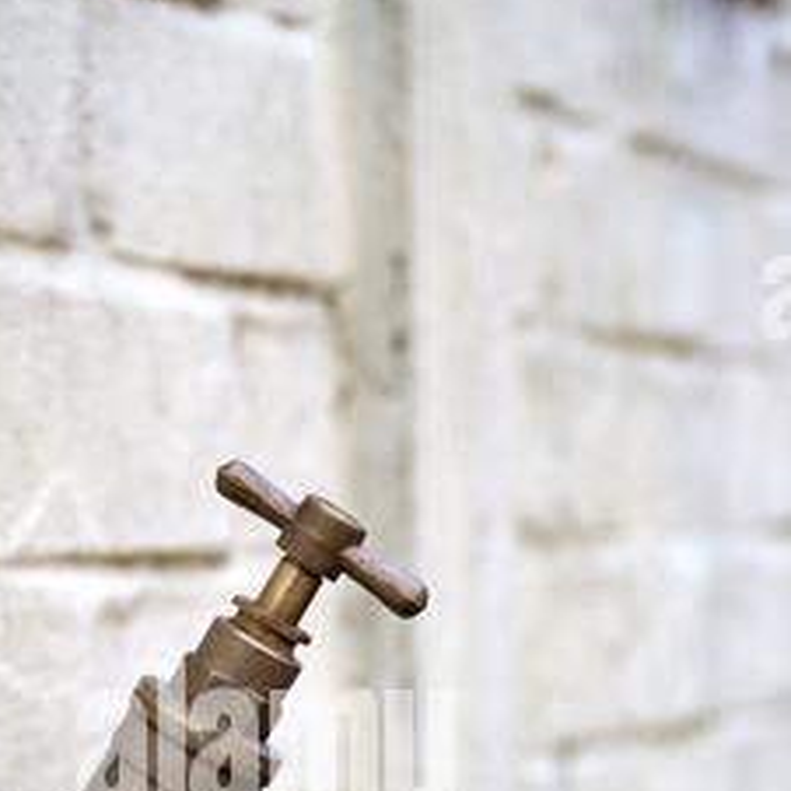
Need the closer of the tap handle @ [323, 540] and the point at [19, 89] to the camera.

tap handle @ [323, 540]

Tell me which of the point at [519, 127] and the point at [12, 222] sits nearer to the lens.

point at [12, 222]

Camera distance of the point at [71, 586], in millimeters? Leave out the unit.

726

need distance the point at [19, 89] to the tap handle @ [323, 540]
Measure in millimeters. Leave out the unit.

170

